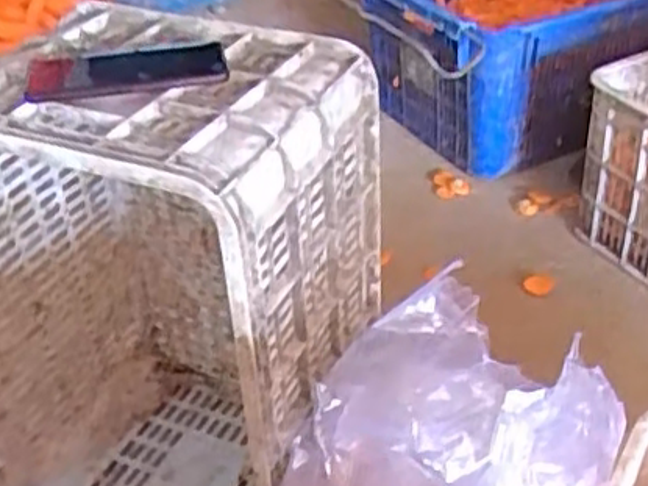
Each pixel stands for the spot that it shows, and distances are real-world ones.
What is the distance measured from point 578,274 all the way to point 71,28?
81.0 cm

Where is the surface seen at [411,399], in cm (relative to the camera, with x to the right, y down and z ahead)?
(6.8, 12.1, 70.8)

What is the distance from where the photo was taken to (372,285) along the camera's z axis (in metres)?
0.99

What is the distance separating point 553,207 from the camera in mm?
1533

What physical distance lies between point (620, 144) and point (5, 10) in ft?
3.50

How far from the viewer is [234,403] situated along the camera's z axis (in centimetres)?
116.0

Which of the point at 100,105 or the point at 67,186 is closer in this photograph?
the point at 100,105

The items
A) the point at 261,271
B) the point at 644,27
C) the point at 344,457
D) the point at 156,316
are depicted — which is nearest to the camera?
the point at 261,271

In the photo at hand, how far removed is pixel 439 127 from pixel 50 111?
963 mm

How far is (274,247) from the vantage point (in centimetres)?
77.0

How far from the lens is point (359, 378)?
81.4 cm

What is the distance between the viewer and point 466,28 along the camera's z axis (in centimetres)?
143.5

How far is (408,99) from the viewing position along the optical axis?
1.63 metres

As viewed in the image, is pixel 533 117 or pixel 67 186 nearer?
pixel 67 186

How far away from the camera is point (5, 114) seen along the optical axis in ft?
2.54

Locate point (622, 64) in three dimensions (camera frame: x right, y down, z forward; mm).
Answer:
(440, -262, 1364)

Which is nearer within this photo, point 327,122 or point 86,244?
point 327,122

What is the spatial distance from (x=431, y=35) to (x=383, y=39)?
0.11 metres

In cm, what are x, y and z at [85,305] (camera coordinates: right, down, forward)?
(-27.7, 7.3, 108.4)

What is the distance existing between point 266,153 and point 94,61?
228 mm

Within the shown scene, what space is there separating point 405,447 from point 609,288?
27.29 inches

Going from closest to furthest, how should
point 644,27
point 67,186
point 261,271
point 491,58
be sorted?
point 261,271 → point 67,186 → point 491,58 → point 644,27

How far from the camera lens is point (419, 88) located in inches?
62.32
